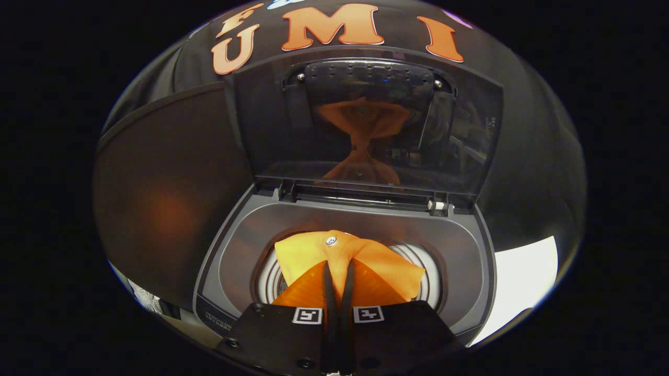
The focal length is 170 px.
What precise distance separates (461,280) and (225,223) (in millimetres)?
359

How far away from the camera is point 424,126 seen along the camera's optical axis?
0.176 m

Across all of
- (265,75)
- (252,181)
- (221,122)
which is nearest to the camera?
(265,75)

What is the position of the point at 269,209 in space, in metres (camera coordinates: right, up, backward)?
(-0.111, -0.034, -0.253)

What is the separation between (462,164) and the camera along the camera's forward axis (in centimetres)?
19.2

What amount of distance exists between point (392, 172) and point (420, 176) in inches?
1.74

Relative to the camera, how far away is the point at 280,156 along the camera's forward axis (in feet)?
0.805

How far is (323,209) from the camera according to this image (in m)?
0.253

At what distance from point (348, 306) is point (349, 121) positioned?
0.695 ft

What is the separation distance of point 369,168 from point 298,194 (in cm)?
12.5

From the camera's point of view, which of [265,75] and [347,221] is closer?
[265,75]

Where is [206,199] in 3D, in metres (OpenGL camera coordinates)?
(-0.203, -0.015, -0.196)

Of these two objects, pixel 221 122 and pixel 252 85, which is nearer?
pixel 252 85

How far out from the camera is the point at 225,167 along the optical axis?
233 mm

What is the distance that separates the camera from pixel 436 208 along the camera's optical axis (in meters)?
0.236

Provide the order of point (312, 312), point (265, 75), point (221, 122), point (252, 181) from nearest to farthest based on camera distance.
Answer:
point (312, 312)
point (265, 75)
point (221, 122)
point (252, 181)

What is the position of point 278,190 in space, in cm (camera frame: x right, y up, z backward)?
(-9.8, 0.0, -26.1)

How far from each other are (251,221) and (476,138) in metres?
0.361

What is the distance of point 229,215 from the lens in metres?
0.220

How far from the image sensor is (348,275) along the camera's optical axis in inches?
4.31

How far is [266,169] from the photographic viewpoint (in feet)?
0.866

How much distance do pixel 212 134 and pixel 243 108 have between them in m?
0.068
